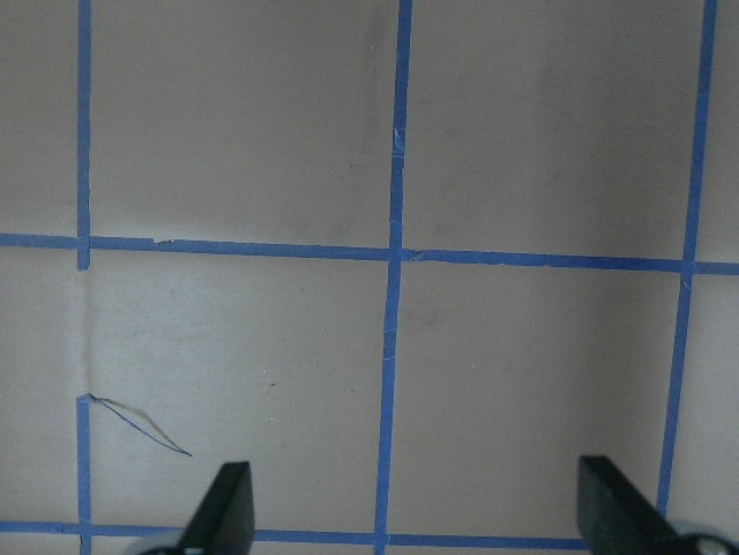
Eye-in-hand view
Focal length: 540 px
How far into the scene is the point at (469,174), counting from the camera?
approx. 424 millimeters

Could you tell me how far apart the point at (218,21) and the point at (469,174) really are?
approx. 225 millimeters

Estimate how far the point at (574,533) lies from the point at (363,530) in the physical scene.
approx. 181 millimeters

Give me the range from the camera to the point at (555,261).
approx. 433 millimeters

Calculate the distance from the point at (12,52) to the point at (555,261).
approx. 453 millimeters

